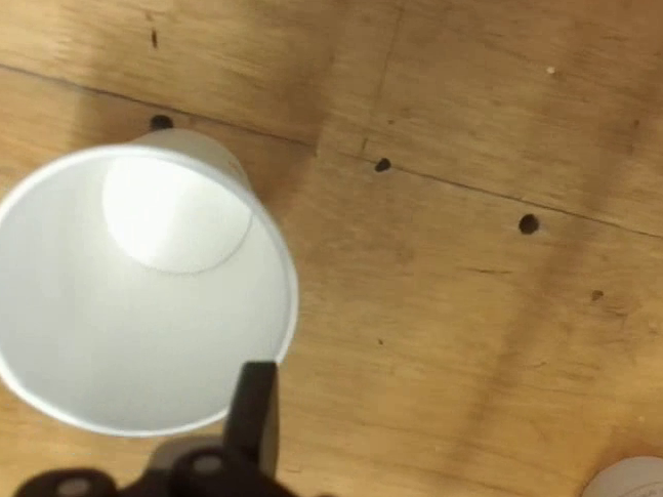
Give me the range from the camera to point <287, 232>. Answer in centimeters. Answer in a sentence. I'd say 32.1cm.
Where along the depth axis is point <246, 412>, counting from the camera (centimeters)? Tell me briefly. 13.1cm, roughly.
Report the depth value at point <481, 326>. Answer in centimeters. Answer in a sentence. It's roughly 34.2cm from the lens.
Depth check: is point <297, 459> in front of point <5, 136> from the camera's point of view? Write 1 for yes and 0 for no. 0
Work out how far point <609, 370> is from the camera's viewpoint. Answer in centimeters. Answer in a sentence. It's 35.5cm away.
